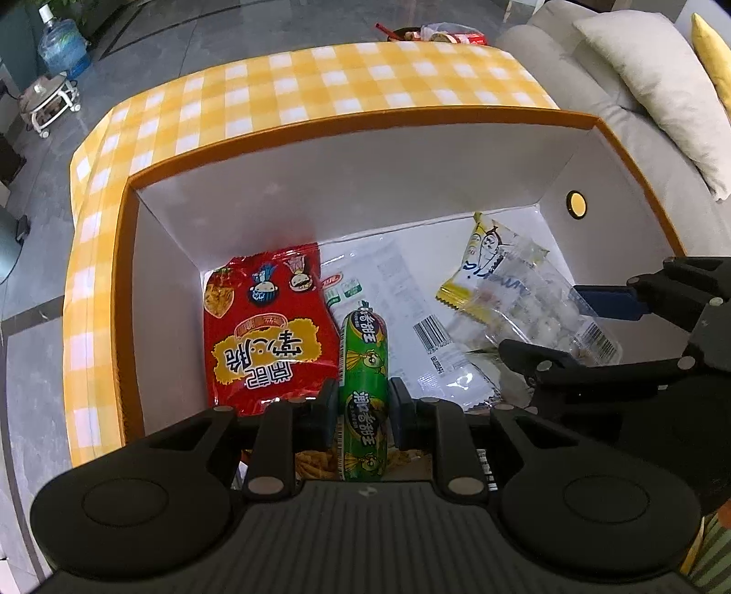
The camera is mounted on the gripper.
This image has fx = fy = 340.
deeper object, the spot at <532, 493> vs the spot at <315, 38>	the spot at <315, 38>
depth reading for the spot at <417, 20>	118.0 cm
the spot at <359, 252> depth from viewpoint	24.5 cm
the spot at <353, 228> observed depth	24.1 cm
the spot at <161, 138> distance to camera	28.6 cm
